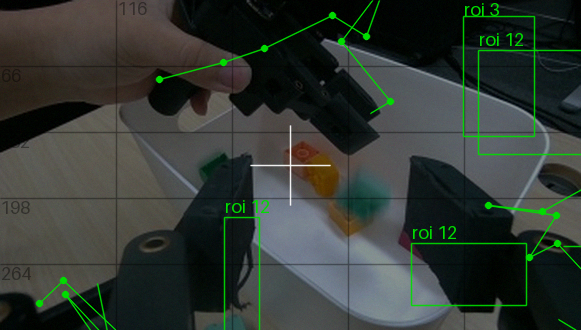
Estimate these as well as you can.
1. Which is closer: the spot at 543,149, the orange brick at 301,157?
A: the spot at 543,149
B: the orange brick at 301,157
A: the spot at 543,149
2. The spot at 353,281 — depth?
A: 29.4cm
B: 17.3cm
A: 29.4cm
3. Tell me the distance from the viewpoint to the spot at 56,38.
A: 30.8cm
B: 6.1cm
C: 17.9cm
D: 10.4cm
C: 17.9cm
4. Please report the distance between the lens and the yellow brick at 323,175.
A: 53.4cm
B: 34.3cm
B: 34.3cm
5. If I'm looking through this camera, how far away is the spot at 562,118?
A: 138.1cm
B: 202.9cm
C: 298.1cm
A: 138.1cm
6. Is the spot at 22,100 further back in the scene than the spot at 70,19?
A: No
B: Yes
B: Yes
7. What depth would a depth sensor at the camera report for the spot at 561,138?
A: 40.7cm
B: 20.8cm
A: 40.7cm
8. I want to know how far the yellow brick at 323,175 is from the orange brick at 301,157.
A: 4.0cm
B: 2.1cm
A: 4.0cm
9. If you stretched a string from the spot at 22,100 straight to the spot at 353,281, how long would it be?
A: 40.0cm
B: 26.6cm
B: 26.6cm
